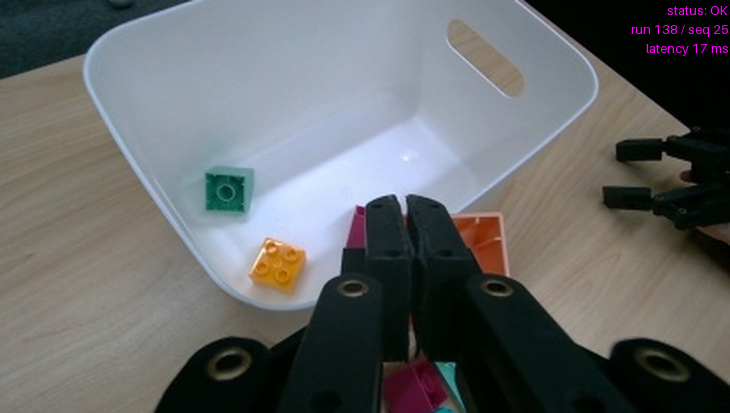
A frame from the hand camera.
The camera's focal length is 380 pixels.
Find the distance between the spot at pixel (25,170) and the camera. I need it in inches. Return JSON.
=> {"result_in": 11.9}
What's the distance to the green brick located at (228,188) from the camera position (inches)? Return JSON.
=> {"result_in": 11.8}
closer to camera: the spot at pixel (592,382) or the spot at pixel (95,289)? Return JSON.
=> {"result": "spot at pixel (592,382)"}
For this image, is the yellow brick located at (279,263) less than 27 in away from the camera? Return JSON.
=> {"result": true}
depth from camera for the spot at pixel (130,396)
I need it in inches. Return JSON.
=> {"result_in": 9.6}
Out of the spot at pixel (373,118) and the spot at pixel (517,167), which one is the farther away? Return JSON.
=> {"result": "spot at pixel (373,118)"}
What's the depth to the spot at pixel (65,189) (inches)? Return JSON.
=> {"result_in": 11.8}
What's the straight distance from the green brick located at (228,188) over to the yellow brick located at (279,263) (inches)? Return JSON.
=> {"result_in": 2.9}
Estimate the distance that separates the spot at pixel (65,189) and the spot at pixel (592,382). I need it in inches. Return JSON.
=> {"result_in": 14.5}
